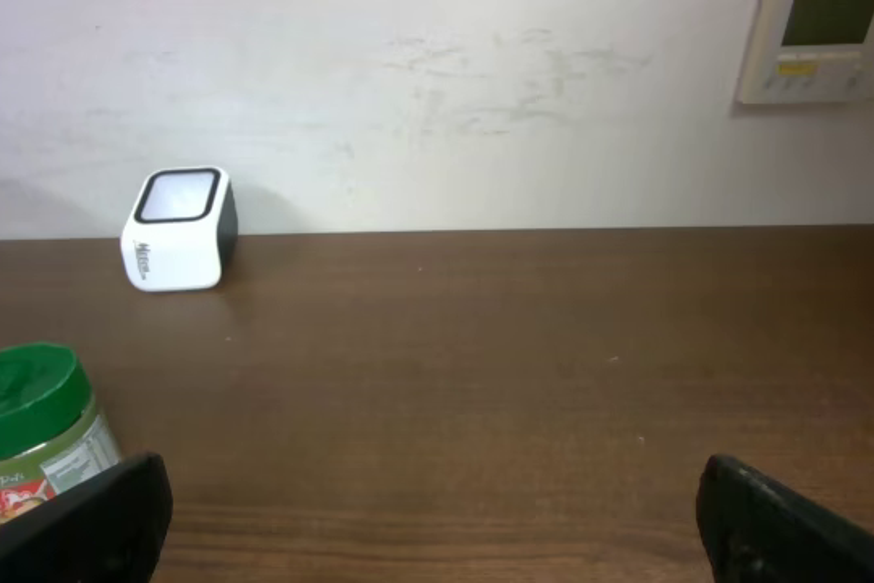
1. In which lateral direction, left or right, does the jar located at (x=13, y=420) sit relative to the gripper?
left
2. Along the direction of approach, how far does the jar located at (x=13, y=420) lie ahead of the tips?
122 millimeters
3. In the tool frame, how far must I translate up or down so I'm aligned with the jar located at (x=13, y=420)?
85 millimeters down
